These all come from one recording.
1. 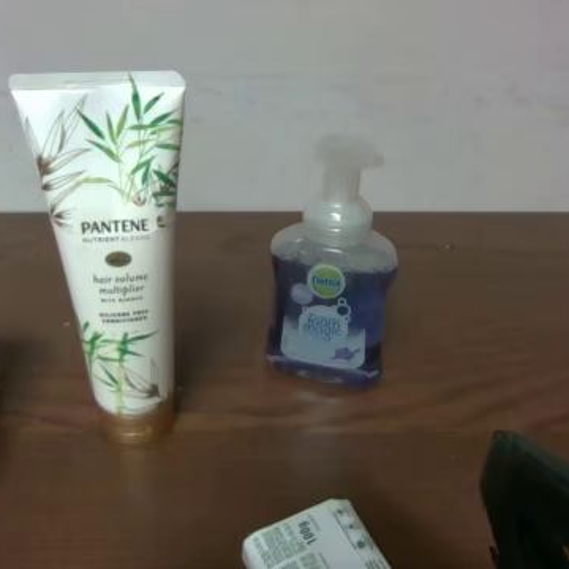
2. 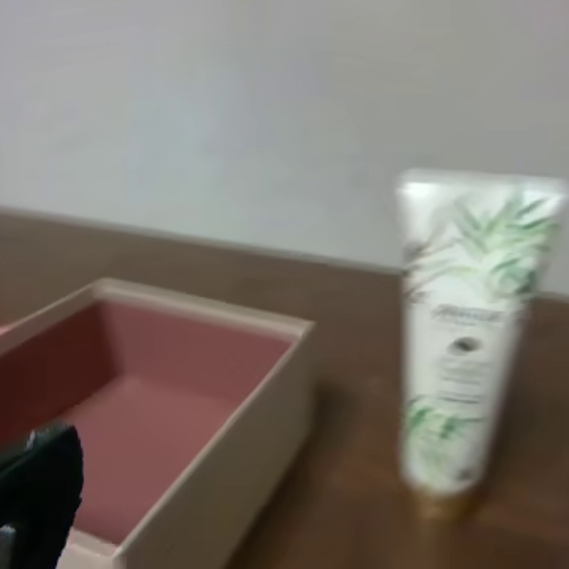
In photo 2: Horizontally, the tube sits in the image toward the right.
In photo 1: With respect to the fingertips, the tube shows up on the left side of the frame.
